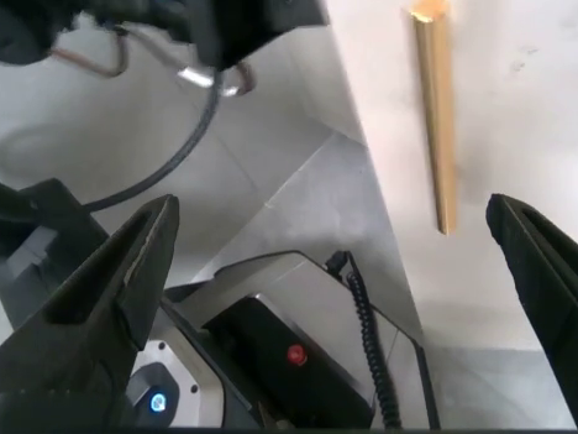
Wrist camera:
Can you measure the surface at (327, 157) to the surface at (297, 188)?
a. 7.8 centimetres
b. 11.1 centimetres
b
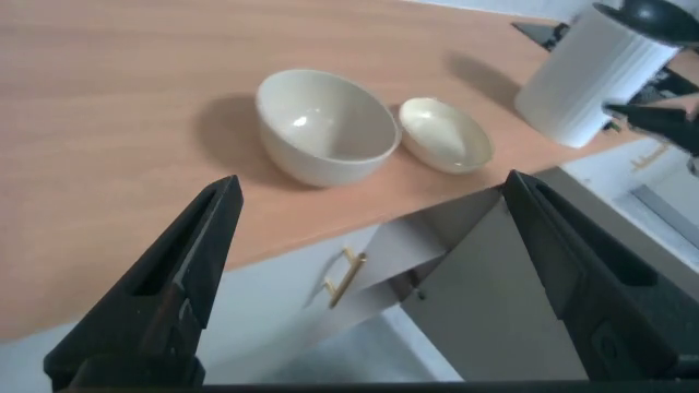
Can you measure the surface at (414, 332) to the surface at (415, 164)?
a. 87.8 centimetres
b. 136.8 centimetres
a
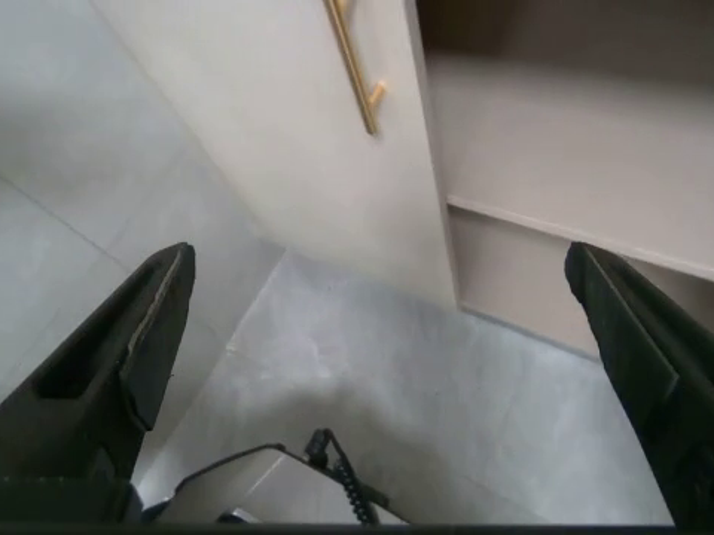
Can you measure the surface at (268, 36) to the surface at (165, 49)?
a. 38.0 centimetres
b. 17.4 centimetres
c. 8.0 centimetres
b
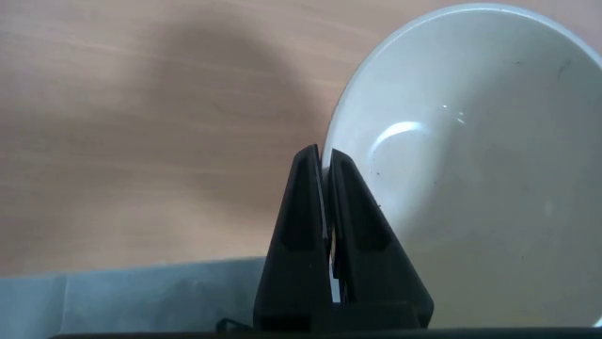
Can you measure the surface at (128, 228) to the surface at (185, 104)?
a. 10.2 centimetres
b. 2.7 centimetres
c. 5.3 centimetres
a
